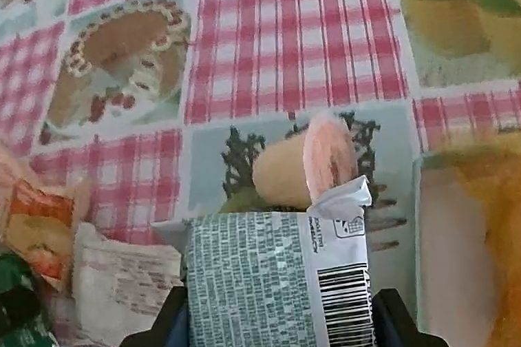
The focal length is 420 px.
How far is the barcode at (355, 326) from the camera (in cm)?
9.8
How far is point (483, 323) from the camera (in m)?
0.15
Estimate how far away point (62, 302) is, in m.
0.21
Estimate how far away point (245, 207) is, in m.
0.21
